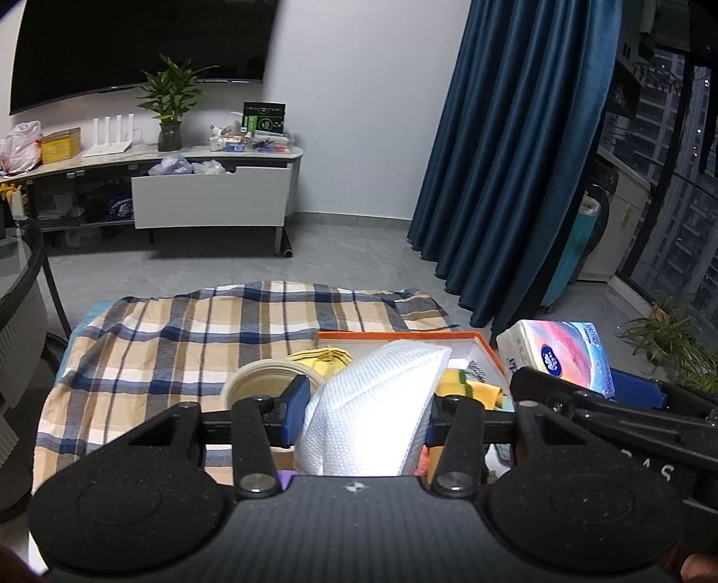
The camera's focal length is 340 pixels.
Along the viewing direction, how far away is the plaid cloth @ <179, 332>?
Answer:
I'd say 41.4 centimetres.
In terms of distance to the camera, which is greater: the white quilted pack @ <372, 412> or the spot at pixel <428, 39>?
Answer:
Farther: the spot at pixel <428, 39>
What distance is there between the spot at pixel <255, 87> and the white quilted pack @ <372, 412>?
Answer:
Estimated: 161.5 centimetres.
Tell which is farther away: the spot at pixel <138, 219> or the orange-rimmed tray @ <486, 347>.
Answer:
the spot at pixel <138, 219>
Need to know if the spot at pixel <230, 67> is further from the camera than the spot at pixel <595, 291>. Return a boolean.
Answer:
false
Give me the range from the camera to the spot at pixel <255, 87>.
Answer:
Its depth is about 124.8 centimetres.
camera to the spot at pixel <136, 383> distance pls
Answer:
Roughly 33.2 centimetres.
